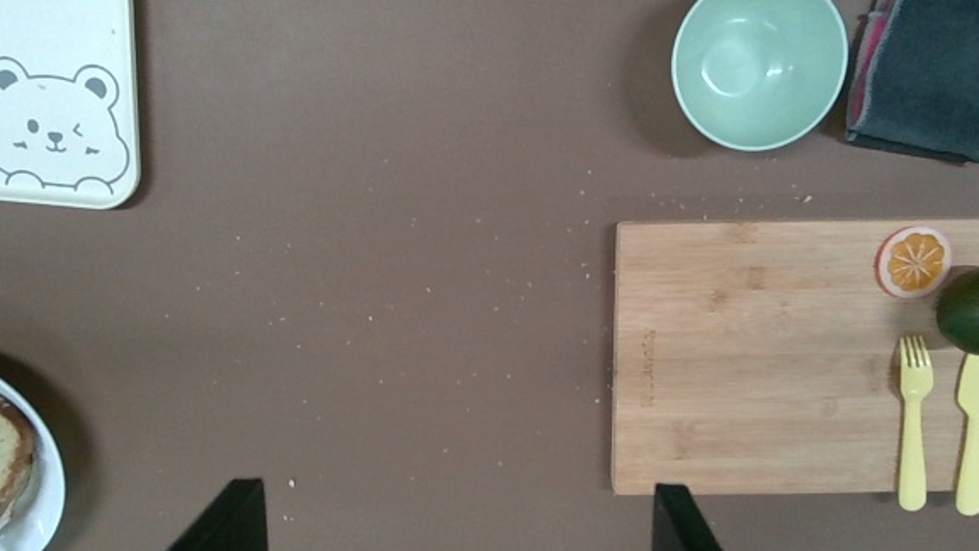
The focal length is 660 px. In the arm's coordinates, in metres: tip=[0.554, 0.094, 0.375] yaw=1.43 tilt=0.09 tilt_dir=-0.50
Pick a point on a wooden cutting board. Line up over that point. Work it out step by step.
Wooden cutting board: pixel (760, 329)
Where the gripper would land: (505, 241)
Gap right in the image ~ 0.206 m
Gap up in the image ~ -0.071 m
Image right, in the arm's axes = (cos(yaw), sin(yaw)) = (cos(1.43), sin(1.43)) = (0.140, 0.990)
Image up, in the arm's axes = (-sin(yaw), cos(yaw)) = (-0.990, 0.140)
Move = gap right * image right + gap up * image up = 0.206 * (0.140, 0.990) + (-0.071) * (-0.990, 0.140) = (0.099, 0.194) m
New position = tip + move = (0.554, 0.094) + (0.099, 0.194) = (0.653, 0.288) m
Length of the move = sqrt(0.099**2 + 0.194**2) = 0.218 m
Lined up already (within 0.02 m)? 0.218 >= 0.02, so no
